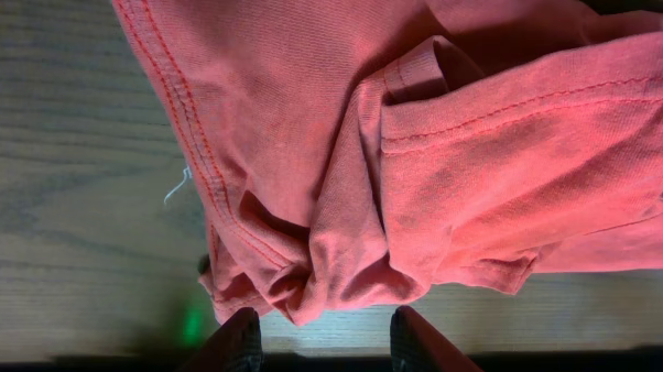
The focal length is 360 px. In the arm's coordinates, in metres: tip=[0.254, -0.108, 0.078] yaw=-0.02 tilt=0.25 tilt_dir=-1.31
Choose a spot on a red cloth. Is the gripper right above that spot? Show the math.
Red cloth: at (427, 141)
Where the gripper would land: (312, 166)
Error right in the picture: about 0.045 m
Error up in the picture: about 0.016 m
Picture right, in the arm's axes = (cos(yaw), sin(yaw)) = (cos(-0.02), sin(-0.02)) = (1.000, -0.020)
Picture up, in the arm's axes = (-sin(yaw), cos(yaw)) = (0.020, 1.000)
Move = error right * picture right + error up * picture up = 0.045 * (1.000, -0.020) + 0.016 * (0.020, 1.000) = (0.045, 0.015) m
Target = tip + move = (0.254, -0.108) + (0.045, 0.015) = (0.299, -0.093) m
Distance to move = sqrt(0.045^2 + 0.015^2) = 0.047 m
Lined up (within 0.02 m)? 0.047 >= 0.02, so no
